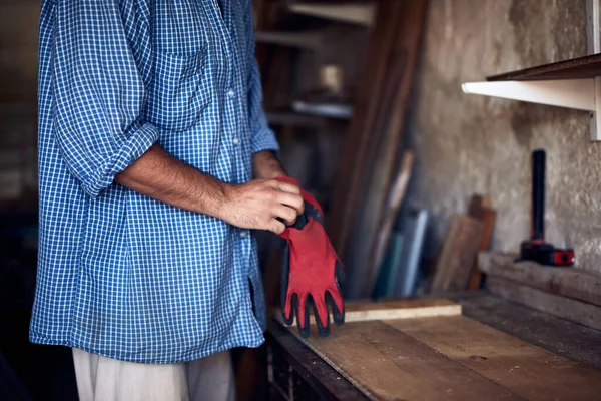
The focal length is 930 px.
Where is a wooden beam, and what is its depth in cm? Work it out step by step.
Position in the image: (389, 221)
Edge pixels: (366, 293), (410, 151)
Size in pixels = √((410 - 366)² + (293 - 151)²) = 149 px
Actual size ≈ 39.1 cm
Depth = focal length · actual size / size in pixels = 930 · 39.1 / 149 = 244.0 cm
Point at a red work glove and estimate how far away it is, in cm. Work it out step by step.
Position in the image: (311, 270)
Edge pixels: (294, 179), (323, 336)
Size in pixels = √((323 - 294)² + (336 - 179)²) = 160 px
Actual size ≈ 27.5 cm
Depth = focal length · actual size / size in pixels = 930 · 27.5 / 160 = 159.8 cm
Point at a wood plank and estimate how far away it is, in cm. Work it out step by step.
Position in the image: (392, 309)
Edge pixels: (273, 315), (460, 307)
Size in pixels = √((460 - 273)² + (315 - 307)²) = 187 px
Actual size ≈ 35.2 cm
Depth = focal length · actual size / size in pixels = 930 · 35.2 / 187 = 175.1 cm
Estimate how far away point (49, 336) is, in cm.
152.4
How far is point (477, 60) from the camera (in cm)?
209.6
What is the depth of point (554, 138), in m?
1.813
